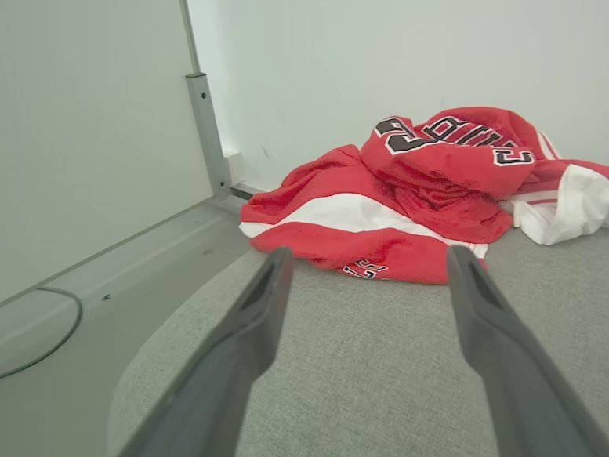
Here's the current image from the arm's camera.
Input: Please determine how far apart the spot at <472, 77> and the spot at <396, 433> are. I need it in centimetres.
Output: 63.8 cm.
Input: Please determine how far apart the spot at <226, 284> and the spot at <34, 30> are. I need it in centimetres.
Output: 65.0 cm.
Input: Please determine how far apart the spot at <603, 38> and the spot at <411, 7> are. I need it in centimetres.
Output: 32.0 cm.
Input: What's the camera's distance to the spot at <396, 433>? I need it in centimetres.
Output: 20.7 cm.
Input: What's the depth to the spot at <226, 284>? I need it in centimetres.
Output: 35.4 cm.
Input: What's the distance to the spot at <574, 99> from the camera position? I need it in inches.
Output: 22.0 in.
